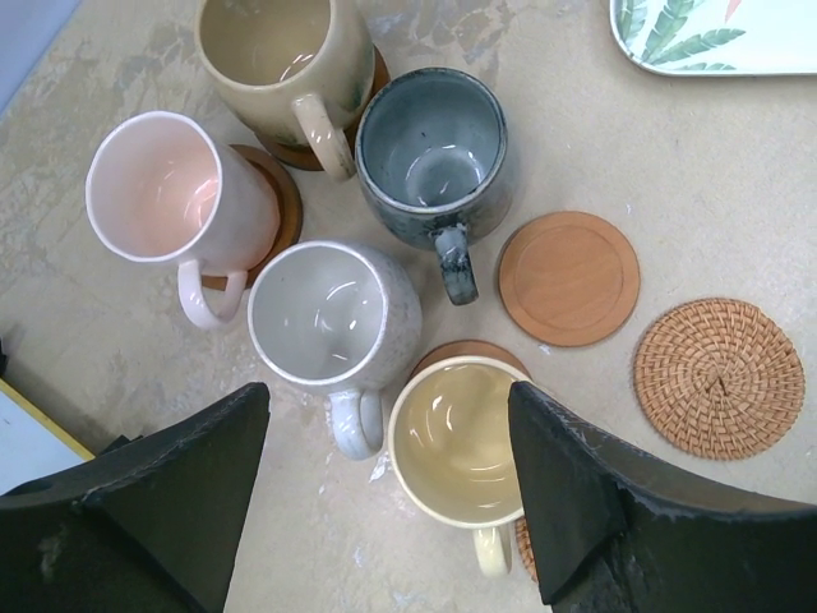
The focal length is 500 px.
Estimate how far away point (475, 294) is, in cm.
27.4
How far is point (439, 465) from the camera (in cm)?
30.8
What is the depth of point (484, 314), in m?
0.337
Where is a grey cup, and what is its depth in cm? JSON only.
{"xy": [432, 134], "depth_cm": 32.9}
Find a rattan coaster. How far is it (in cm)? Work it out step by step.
Pixel: (719, 370)
Opposite edges: (659, 319), (778, 439)
Apparent span = sqrt((778 - 659)^2 + (439 - 319)^2) = 169 px
Actual span ≈ 10.0 cm
Distance = focal length * actual span / apparent span = 500 * 10.0 / 169 = 29.6 cm
